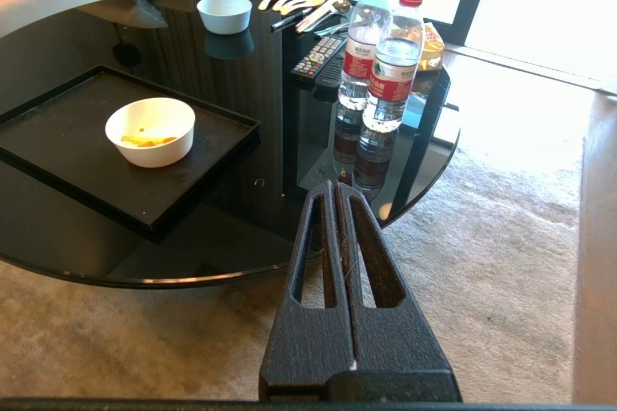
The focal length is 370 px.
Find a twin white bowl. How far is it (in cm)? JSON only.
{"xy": [160, 116], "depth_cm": 55.8}
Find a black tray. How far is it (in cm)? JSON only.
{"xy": [45, 137], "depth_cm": 55.6}
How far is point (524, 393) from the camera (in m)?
0.757
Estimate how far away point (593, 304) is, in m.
0.913
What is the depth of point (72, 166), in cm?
51.7
